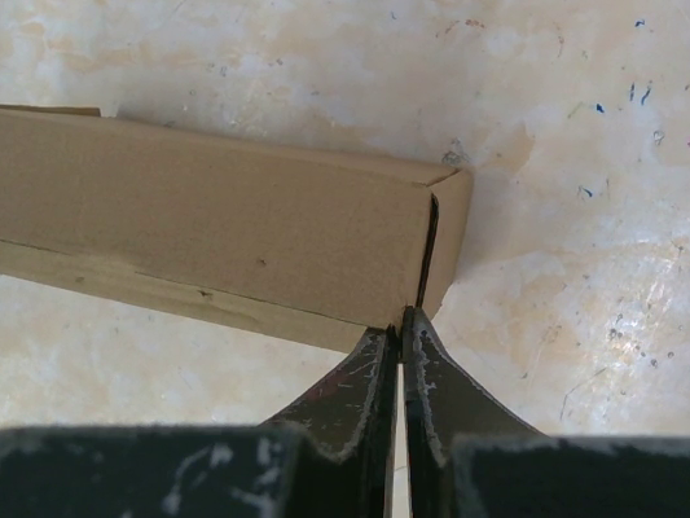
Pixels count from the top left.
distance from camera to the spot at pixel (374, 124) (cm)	25
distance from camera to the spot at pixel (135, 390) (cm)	31
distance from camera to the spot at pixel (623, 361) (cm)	23
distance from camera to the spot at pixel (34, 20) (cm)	29
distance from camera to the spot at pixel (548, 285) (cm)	23
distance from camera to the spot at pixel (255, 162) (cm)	16
